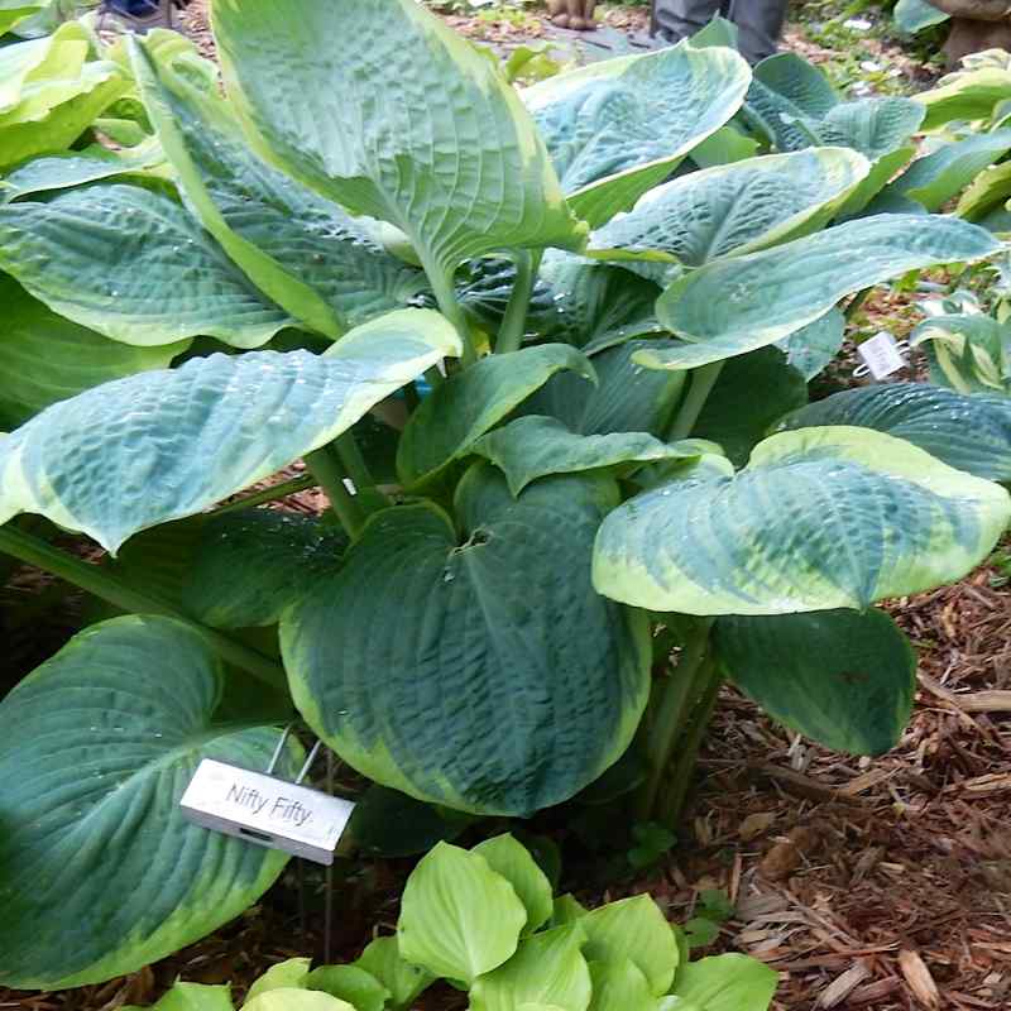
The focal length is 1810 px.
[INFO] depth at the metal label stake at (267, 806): 1019 mm.
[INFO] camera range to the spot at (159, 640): 1109 mm.
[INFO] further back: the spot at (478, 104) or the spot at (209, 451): The spot at (478, 104).
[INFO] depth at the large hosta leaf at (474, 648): 1025 mm.
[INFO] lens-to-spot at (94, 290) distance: 1124 mm.
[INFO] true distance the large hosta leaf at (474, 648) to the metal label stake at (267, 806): 146 mm.
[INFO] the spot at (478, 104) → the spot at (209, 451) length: 280 mm.
